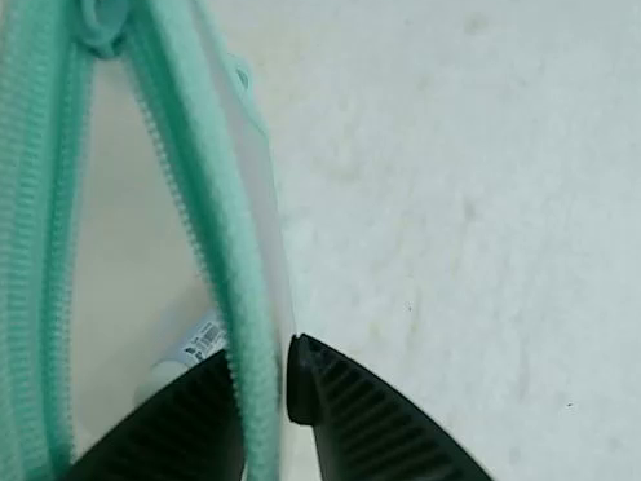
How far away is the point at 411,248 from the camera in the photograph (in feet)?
0.966

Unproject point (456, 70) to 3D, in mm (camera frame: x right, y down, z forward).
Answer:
(70, -87, 303)

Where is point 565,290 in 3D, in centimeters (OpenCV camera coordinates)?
(12.7, 2.6, 30.2)

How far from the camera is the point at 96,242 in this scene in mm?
277

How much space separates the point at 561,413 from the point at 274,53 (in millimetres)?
234

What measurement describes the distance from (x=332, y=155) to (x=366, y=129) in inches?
0.86

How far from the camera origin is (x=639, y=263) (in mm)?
307

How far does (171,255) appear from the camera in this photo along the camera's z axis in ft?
0.922

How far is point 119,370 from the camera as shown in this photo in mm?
274

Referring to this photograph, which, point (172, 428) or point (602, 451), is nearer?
point (172, 428)

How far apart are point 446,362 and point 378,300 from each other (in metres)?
0.047

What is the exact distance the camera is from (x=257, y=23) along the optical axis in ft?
0.962

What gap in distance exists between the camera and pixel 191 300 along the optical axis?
0.921 feet

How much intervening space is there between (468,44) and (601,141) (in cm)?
8.7

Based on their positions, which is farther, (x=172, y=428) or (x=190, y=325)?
(x=190, y=325)

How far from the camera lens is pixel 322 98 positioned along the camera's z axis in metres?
0.294

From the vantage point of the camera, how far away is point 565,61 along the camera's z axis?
1.016 feet

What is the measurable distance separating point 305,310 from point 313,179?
2.59 inches

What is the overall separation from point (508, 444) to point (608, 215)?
0.130 meters

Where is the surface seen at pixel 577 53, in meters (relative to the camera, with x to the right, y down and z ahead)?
(0.135, -0.098, 0.311)

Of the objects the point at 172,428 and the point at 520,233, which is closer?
the point at 172,428
